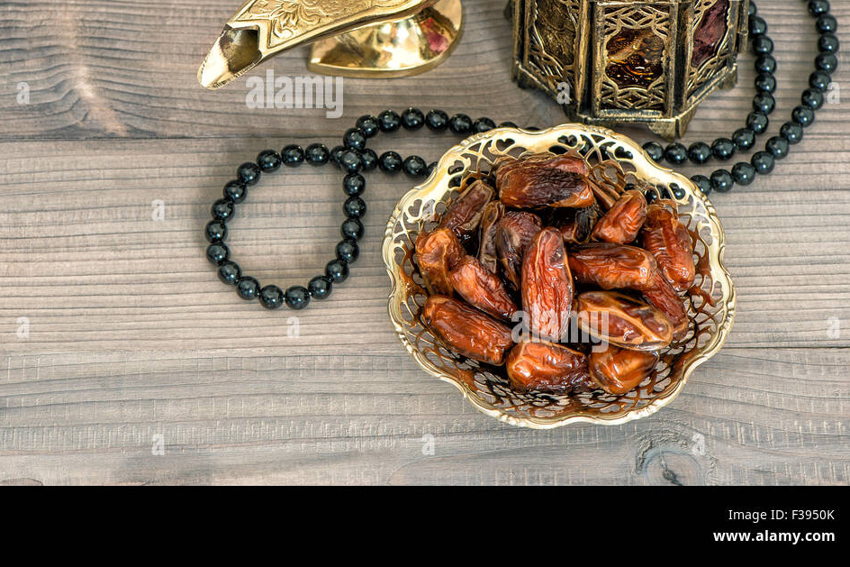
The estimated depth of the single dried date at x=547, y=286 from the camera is 67.4 cm.
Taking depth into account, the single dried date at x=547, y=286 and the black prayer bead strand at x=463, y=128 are 11.3 cm apart.
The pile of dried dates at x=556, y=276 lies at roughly 67.5 cm from the camera.
